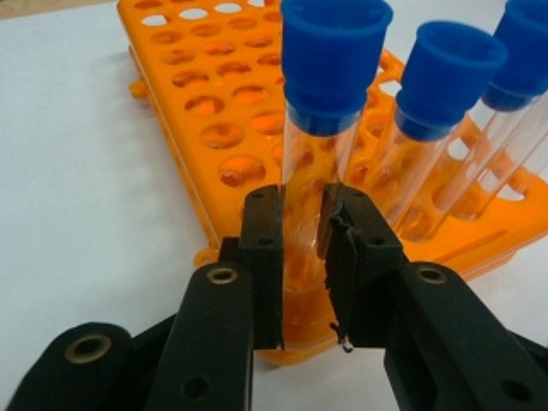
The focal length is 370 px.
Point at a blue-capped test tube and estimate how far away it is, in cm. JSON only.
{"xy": [545, 29], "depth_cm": 6.8}
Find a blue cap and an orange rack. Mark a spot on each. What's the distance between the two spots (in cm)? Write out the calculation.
Blue cap: pixel (333, 38), depth ≈ 5.1 cm
Orange rack: pixel (206, 41), depth ≈ 20.3 cm
Difference across the image ≈ 8.0 cm
Depth difference = 20.3 − 5.1 = 15.2 cm
Total distance = √(difference across the image² + depth difference²) = √(8.0² + 15.2²) = 17.2 cm
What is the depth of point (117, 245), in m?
0.179
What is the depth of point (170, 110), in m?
0.166
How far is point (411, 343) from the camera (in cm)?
6.8
